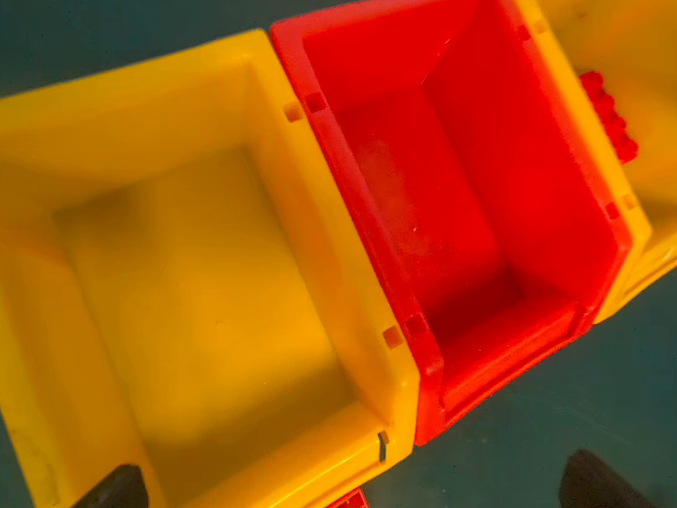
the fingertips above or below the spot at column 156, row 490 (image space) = above
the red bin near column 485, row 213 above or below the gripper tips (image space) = above
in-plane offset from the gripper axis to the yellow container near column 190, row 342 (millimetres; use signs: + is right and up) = (-78, -54)
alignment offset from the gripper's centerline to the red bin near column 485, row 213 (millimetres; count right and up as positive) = (86, -23)
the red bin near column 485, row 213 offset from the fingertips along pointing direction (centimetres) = 16.7
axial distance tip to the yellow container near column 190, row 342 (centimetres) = 9.8
